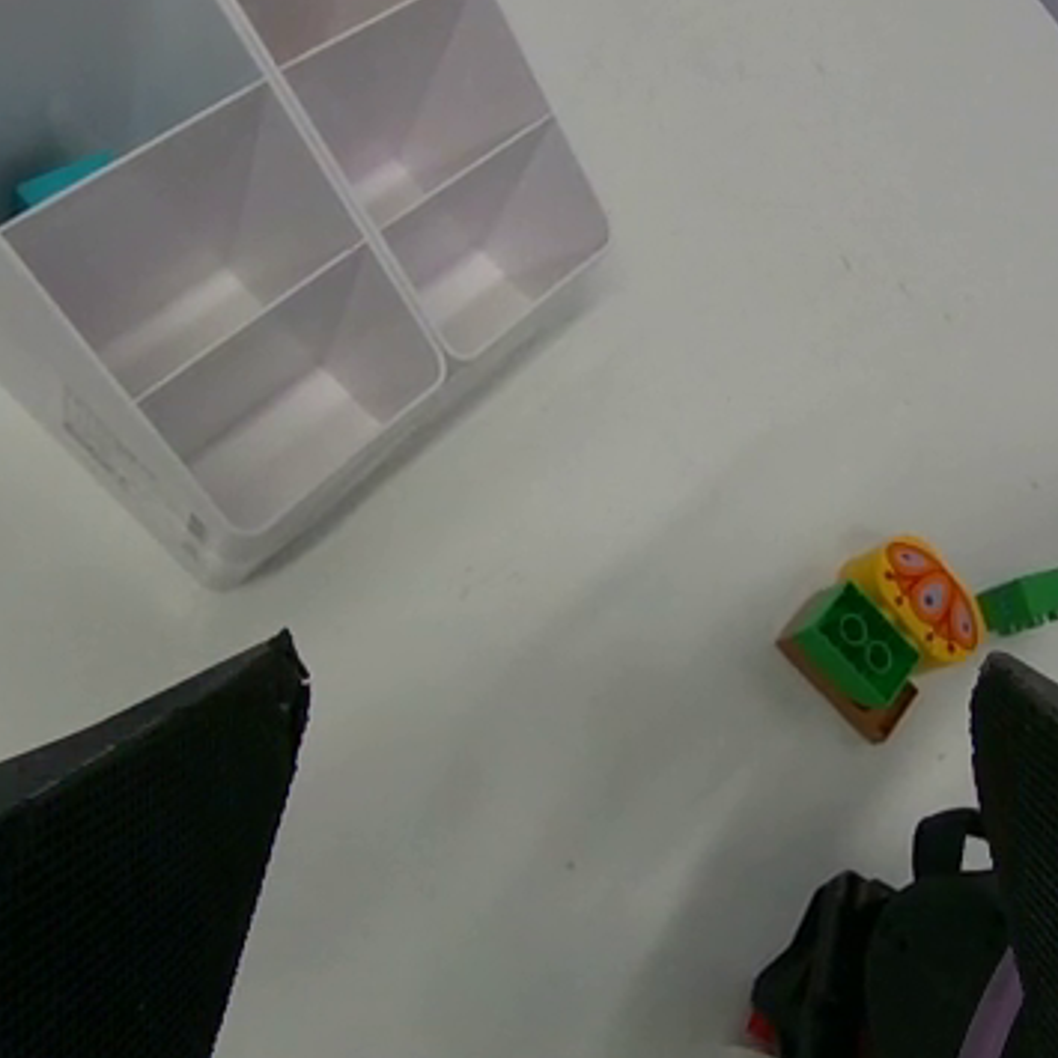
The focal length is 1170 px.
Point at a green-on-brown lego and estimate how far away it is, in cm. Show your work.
Pixel: (841, 630)
Edge pixels: (812, 604), (899, 690)
Span in the image = √((899 − 812)² + (690 − 604)²) = 122 px
True span ≈ 5.3 cm
Depth = focal length × true span / span in the image = 1170 × 5.3 / 122 = 50.8 cm
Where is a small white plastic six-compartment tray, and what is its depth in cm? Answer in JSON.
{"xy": [338, 210], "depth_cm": 37.2}
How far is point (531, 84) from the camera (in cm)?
42.3
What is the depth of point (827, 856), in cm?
48.5
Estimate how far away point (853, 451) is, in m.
0.56
